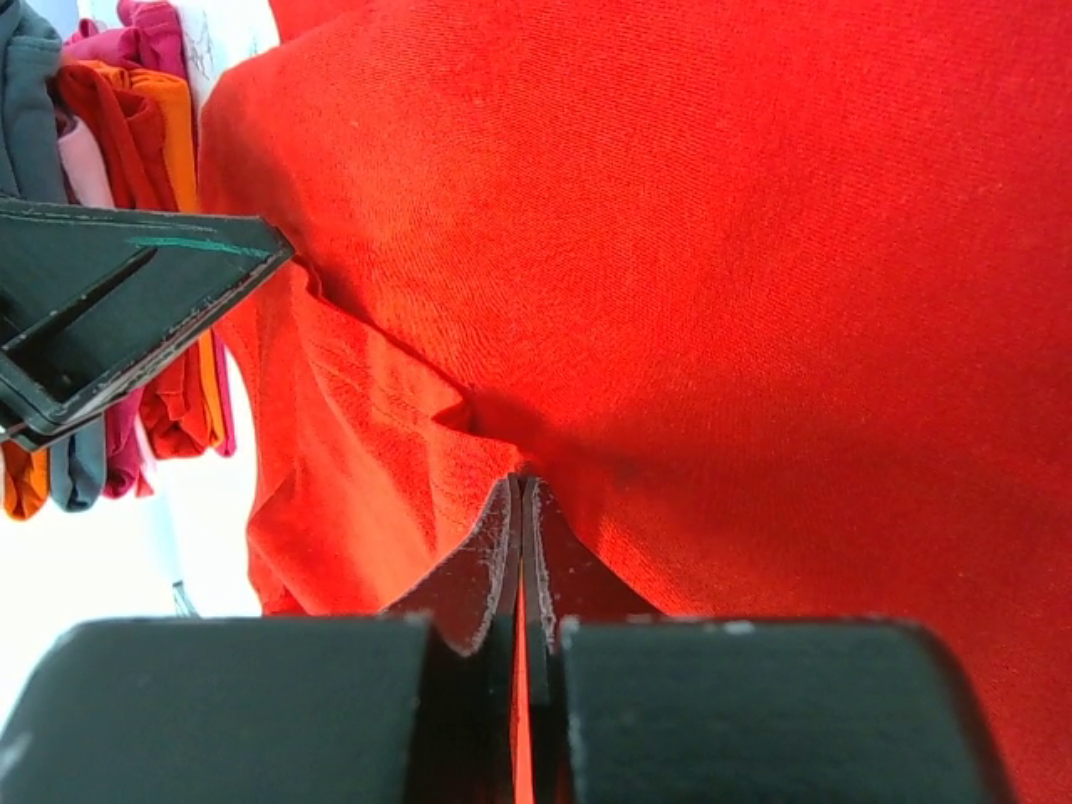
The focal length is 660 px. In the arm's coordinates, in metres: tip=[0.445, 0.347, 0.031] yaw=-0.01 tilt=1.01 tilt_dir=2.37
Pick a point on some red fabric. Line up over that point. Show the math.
Red fabric: pixel (721, 263)
Where the gripper would land: (565, 481)
Gap right in the image ≈ 0.041 m
Gap up in the image ≈ 0.052 m
Image right, in the arm's axes = (cos(yaw), sin(yaw)) = (cos(-0.01), sin(-0.01)) = (1.000, -0.010)
Image up, in the arm's axes = (-sin(yaw), cos(yaw)) = (0.010, 1.000)
Move = gap right × image right + gap up × image up = 0.041 × (1.000, -0.010) + 0.052 × (0.010, 1.000) = (0.042, 0.052) m
New position = tip + move = (0.445, 0.347) + (0.042, 0.052) = (0.487, 0.399) m
Length of the move = √(0.042² + 0.052²) = 0.067 m
Already lined up (within 0.02 m)? 0.067 ≥ 0.02, so no
